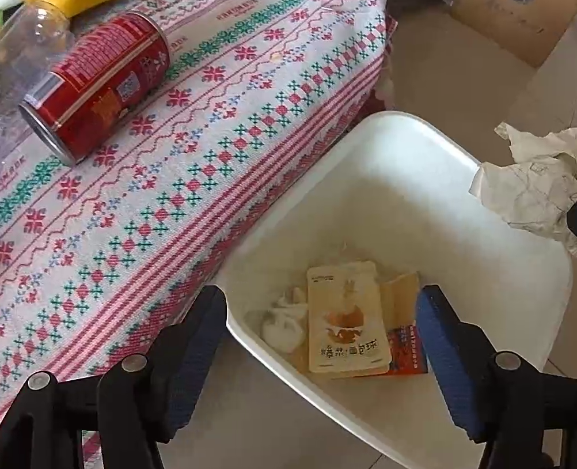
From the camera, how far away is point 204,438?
378mm

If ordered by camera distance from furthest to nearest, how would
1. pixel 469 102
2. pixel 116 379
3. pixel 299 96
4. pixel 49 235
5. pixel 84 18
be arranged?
pixel 469 102
pixel 84 18
pixel 299 96
pixel 49 235
pixel 116 379

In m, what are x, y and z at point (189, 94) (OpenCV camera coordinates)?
(-0.061, -0.082, 0.194)

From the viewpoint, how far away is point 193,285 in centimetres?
16.9

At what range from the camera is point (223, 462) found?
0.367m

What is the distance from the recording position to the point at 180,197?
16.7cm

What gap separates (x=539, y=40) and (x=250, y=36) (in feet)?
3.030

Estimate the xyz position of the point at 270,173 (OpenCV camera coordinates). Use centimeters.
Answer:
(-0.9, -3.2, 18.3)

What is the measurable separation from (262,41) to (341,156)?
0.099 meters

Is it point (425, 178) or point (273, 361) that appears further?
point (425, 178)

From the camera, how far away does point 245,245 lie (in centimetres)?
19.5

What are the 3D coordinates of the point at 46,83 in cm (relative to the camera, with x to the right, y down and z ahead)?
(-12.3, -7.0, 13.4)

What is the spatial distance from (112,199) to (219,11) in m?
0.166

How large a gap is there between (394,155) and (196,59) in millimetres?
185

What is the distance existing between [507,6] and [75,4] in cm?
98.1

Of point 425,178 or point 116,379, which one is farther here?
point 425,178

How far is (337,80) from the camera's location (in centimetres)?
20.4

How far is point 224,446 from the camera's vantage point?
1.234 ft

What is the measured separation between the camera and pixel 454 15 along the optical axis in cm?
79.1

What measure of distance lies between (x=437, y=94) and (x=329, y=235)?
49.7 centimetres

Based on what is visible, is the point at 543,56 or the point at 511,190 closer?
the point at 511,190

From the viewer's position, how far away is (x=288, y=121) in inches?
7.40

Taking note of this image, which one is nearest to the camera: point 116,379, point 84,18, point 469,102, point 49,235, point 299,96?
point 116,379
